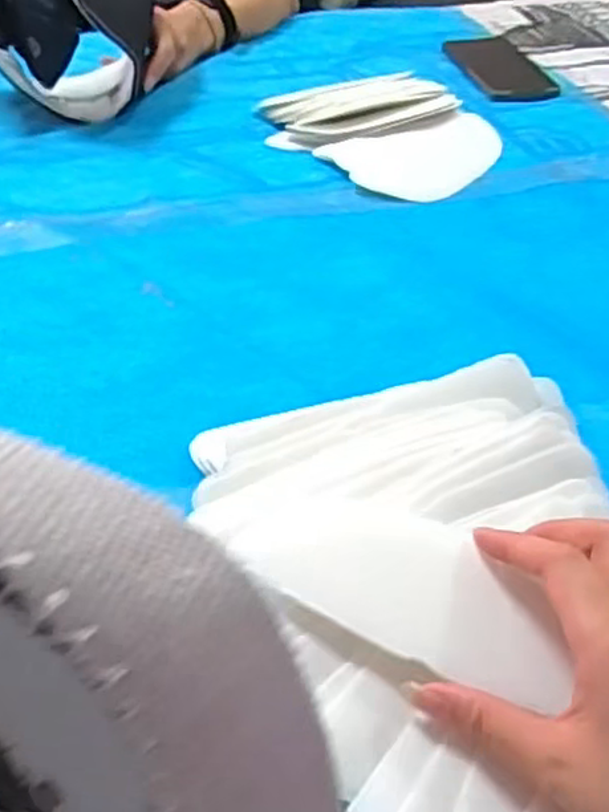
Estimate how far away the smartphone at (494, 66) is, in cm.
92.0
